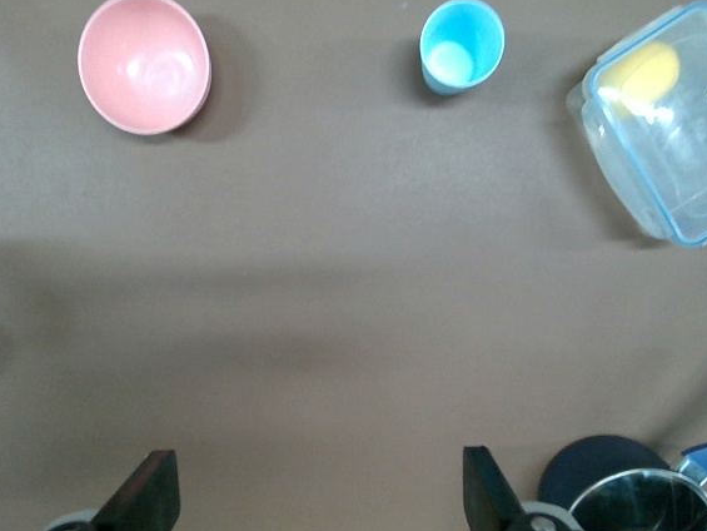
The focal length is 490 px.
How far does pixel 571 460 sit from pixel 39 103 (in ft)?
2.38

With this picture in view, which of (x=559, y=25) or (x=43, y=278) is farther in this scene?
(x=43, y=278)

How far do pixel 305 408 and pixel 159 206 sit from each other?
29.1 centimetres

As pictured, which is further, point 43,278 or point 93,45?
point 43,278

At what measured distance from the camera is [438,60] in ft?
1.70

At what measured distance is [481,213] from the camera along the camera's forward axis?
1.767 feet

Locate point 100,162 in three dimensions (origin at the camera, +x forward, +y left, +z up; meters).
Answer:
(0.551, 0.287, 0.117)

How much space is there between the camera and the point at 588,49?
1.683ft

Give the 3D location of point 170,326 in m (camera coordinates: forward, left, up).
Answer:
(0.571, 0.216, -0.072)

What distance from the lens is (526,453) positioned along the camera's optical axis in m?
0.57

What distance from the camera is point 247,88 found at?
53.4 centimetres

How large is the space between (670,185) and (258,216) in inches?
16.77

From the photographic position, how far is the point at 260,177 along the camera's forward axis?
54.5cm

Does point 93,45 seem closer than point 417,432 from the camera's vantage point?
Yes

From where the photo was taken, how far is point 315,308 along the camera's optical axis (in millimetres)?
560

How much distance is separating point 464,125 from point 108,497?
626 mm

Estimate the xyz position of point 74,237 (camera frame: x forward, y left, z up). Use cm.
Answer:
(56.3, 32.6, 3.3)

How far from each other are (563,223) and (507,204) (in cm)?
6.6

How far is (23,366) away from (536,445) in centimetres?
63.0

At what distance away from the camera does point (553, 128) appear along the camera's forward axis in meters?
0.52

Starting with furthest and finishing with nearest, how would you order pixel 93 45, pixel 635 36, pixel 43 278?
pixel 43 278 > pixel 93 45 > pixel 635 36

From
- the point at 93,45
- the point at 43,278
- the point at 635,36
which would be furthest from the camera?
the point at 43,278

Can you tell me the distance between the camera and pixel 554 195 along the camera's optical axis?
533 millimetres
